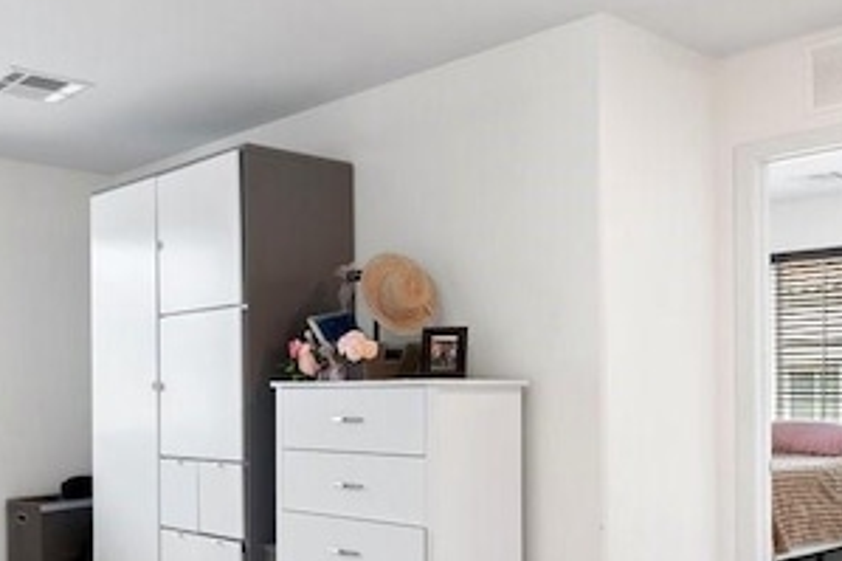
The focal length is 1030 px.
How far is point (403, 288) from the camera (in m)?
3.857
